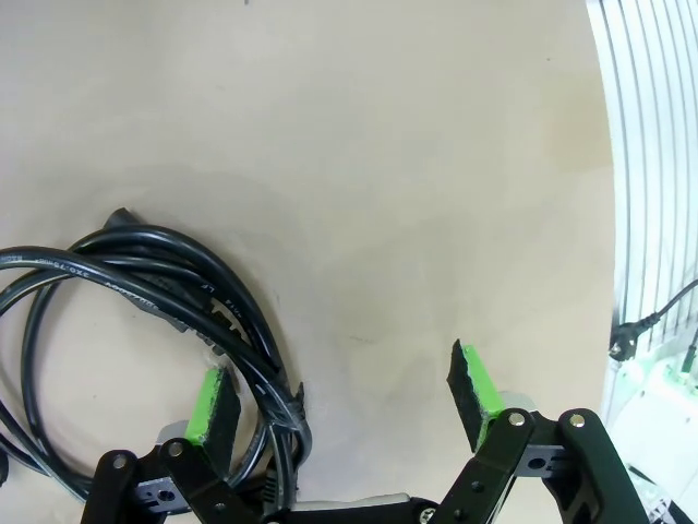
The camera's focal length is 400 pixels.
- Could you estimate how far pixel [622, 475] is from the camera in m? Answer in JSON.
- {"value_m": 0.068}
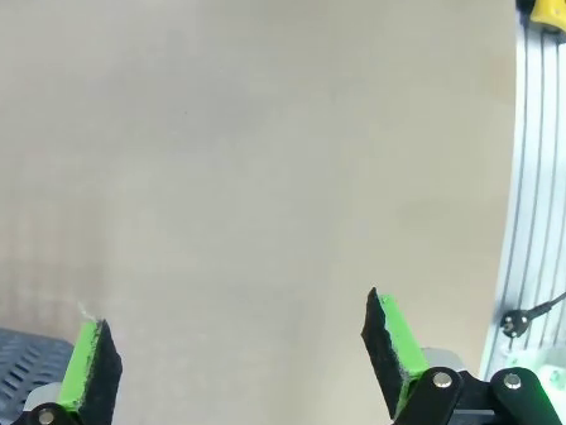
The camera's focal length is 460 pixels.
- Could you estimate how far pixel [278, 266] is from the camera in m? Answer in JSON.
- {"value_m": 0.305}
